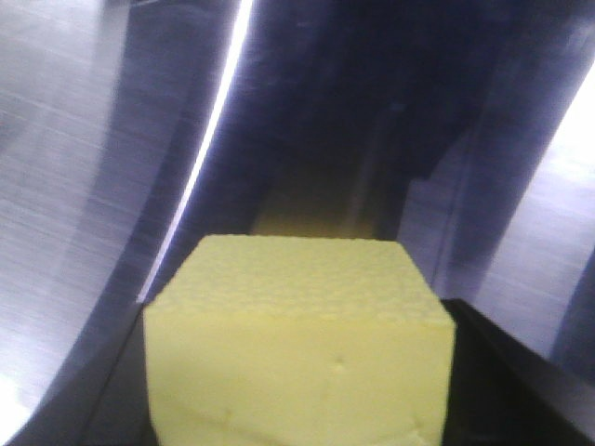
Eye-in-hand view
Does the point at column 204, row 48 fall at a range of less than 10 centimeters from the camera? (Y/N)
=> N
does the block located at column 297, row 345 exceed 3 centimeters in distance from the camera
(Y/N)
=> Y
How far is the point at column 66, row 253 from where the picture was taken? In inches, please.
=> 7 inches
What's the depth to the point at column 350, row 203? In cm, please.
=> 16 centimeters
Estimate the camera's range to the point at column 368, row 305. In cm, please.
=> 7 centimeters
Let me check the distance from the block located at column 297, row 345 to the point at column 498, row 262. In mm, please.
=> 110 millimeters
